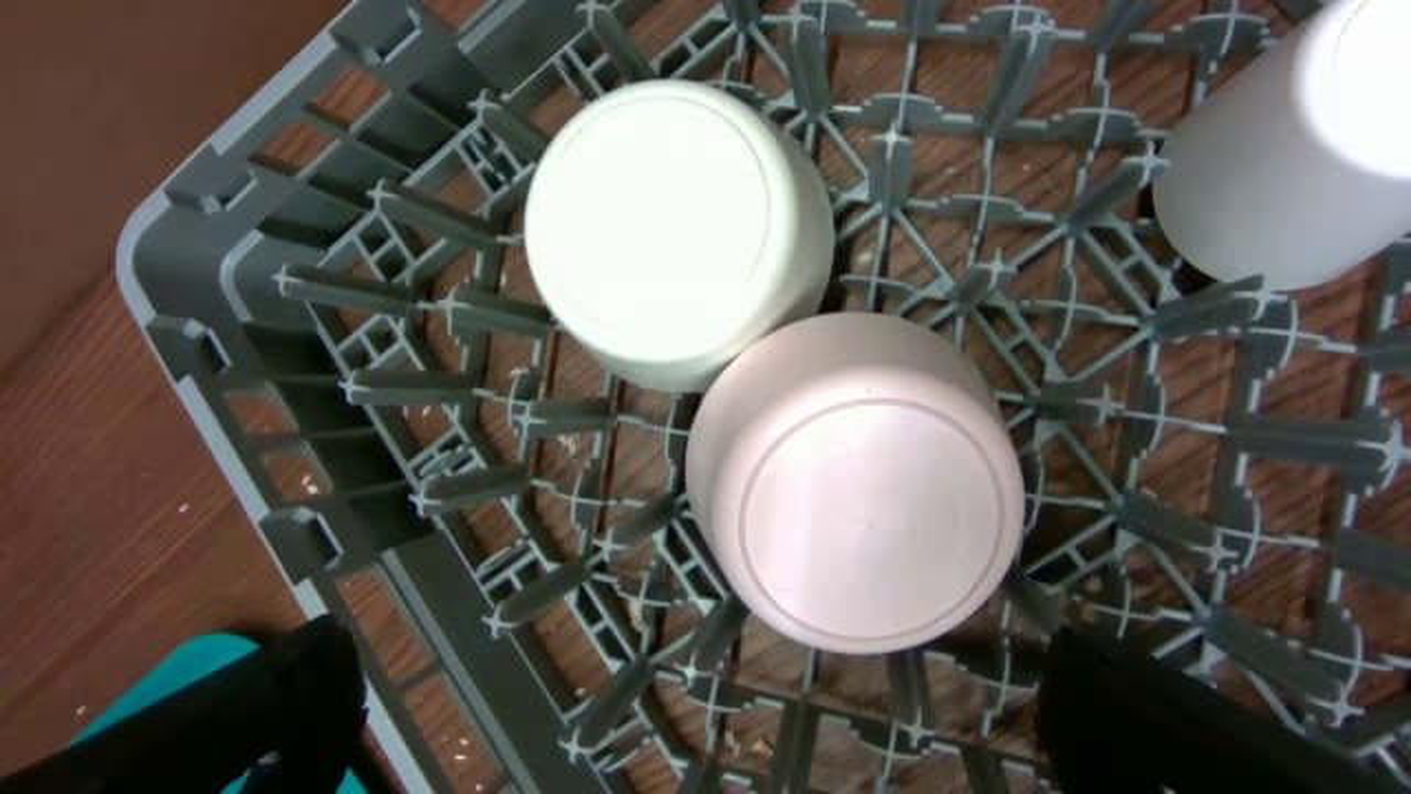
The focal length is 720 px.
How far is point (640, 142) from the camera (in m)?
0.241
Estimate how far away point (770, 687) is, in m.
0.326
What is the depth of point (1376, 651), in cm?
27.0
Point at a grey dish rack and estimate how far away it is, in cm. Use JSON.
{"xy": [448, 506], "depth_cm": 28.4}
